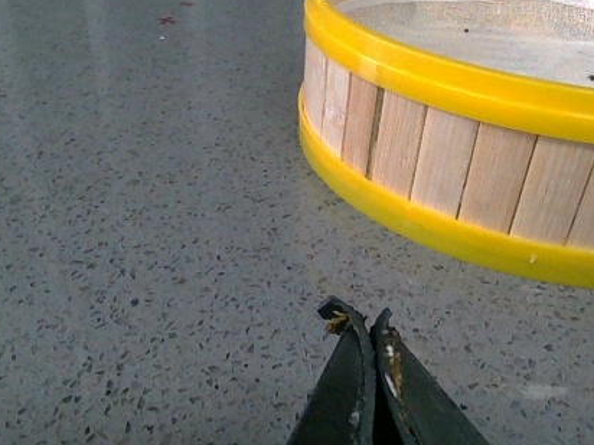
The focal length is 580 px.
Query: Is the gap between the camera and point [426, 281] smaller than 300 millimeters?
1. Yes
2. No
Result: 1. Yes
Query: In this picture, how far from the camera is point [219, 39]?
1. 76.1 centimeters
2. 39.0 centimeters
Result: 2. 39.0 centimeters
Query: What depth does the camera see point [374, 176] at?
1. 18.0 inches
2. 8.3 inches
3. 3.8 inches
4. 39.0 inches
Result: 2. 8.3 inches
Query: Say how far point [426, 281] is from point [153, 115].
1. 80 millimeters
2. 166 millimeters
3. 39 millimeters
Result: 2. 166 millimeters
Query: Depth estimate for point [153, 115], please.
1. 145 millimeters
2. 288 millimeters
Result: 2. 288 millimeters
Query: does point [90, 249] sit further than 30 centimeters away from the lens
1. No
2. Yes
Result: 1. No
